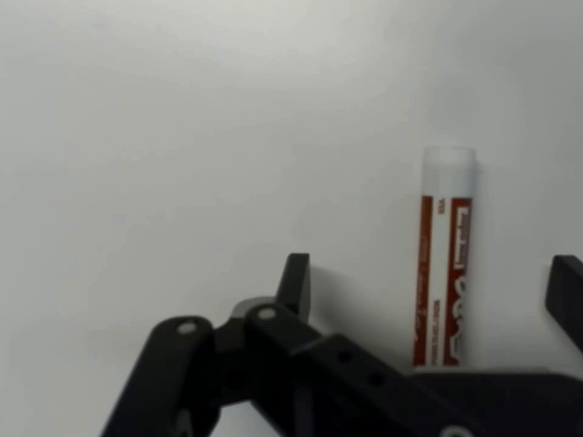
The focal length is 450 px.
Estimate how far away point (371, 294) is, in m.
0.172
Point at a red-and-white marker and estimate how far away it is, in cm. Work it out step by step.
Location: (449, 161)
Opposite edges: (419, 256), (468, 258)
Size in the image = sqrt((468 - 419)**2 + (258 - 256)**2) = 49 px
Real size ~ 1.7 cm
Depth = focal length * real size / size in the image = 450 * 1.7 / 49 = 15.6 cm
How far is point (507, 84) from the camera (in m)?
0.162
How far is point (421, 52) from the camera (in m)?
0.162
